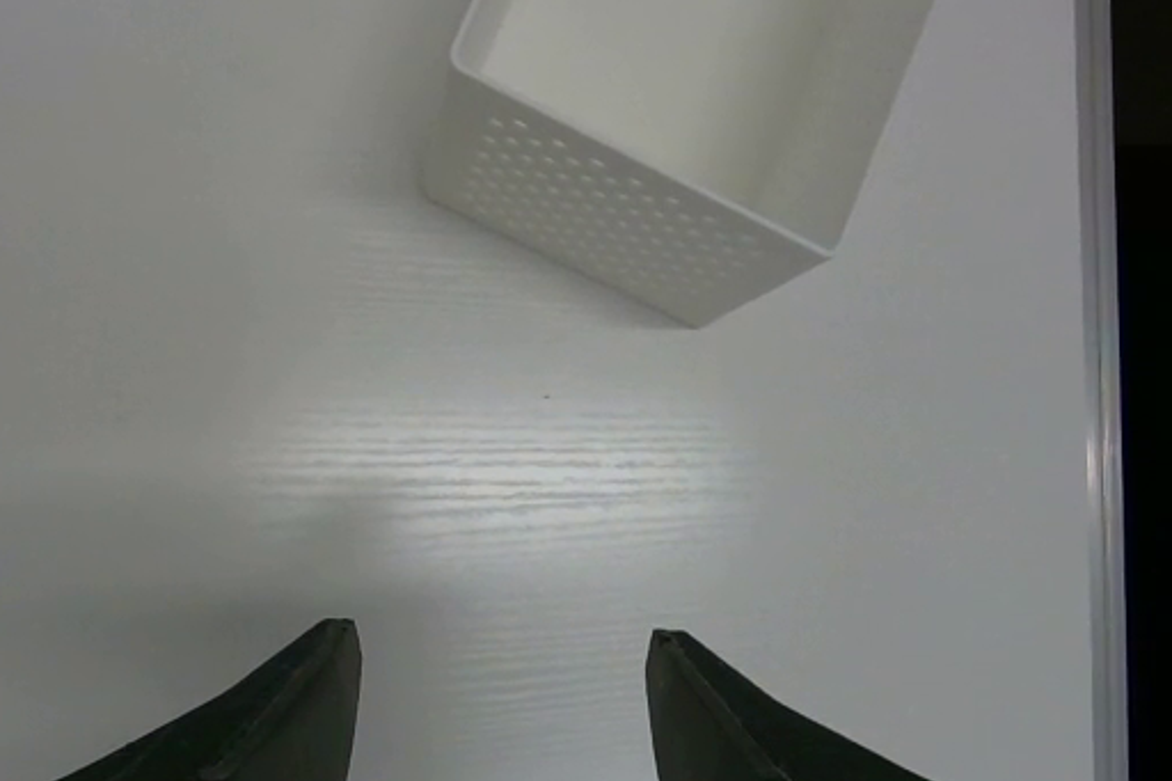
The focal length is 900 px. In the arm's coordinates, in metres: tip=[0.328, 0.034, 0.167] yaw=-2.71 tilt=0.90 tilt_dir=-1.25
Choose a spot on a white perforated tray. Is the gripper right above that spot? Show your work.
White perforated tray: pixel (662, 124)
Spot straight below the gripper: (430, 593)
Gap right in the picture ~ 0.089 m
Gap up in the picture ~ 0.178 m
Picture right, in the arm's axes = (cos(yaw), sin(yaw)) = (cos(-2.71), sin(-2.71)) = (-0.908, -0.418)
Picture up, in the arm's axes = (-sin(yaw), cos(yaw)) = (0.418, -0.908)
Move = gap right * picture right + gap up * picture up = 0.089 * (-0.908, -0.418) + 0.178 * (0.418, -0.908) = (-0.006, -0.199) m
Goal = tip + move = (0.328, 0.034) + (-0.006, -0.199) = (0.322, -0.165) m
Distance to move = sqrt((-0.006)**2 + (-0.199)**2) = 0.199 m
Lined up (within 0.02 m)? 0.199 >= 0.02, so no
